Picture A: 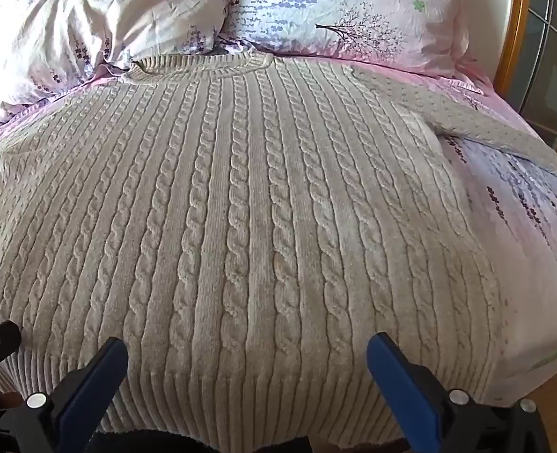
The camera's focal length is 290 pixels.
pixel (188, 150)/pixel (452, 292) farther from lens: Pixel (188, 150).
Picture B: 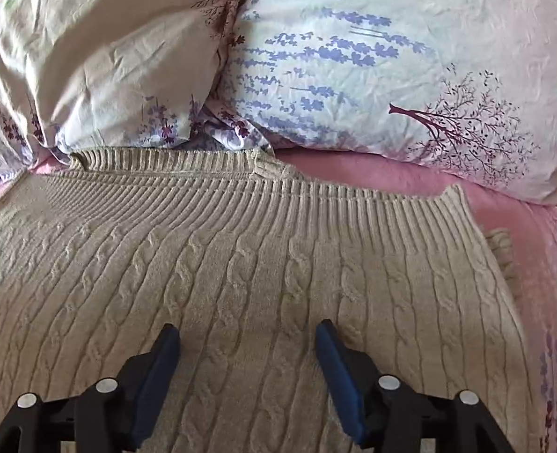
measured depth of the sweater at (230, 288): 13 centimetres.
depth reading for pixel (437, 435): 5 centimetres.
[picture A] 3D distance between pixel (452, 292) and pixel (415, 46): 40 centimetres.
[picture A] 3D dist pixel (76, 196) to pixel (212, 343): 17 centimetres.
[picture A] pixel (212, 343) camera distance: 13 centimetres.
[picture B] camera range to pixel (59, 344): 10 centimetres.
